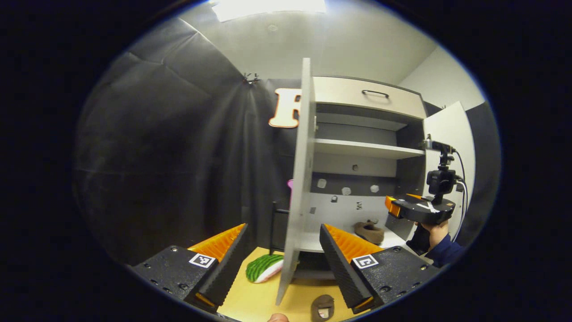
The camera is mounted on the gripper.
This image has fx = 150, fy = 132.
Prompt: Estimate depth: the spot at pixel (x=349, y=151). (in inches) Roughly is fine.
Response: It's roughly 24 in from the lens.

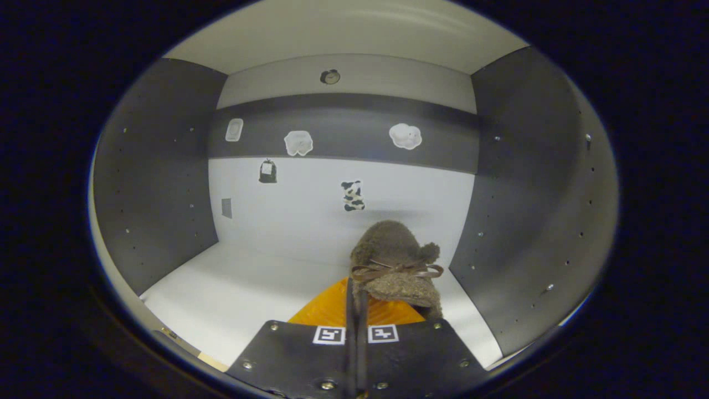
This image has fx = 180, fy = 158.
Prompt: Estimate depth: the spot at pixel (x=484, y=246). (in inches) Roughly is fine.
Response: It's roughly 8 in from the lens.

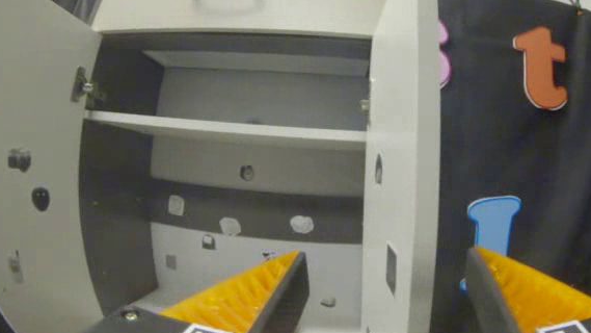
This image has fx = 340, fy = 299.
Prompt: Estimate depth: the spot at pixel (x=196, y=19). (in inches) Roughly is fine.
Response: It's roughly 17 in from the lens.

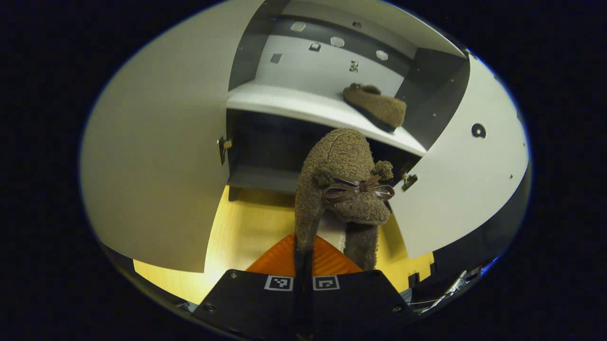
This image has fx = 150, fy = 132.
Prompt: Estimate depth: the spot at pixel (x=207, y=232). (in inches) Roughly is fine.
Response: It's roughly 8 in from the lens.

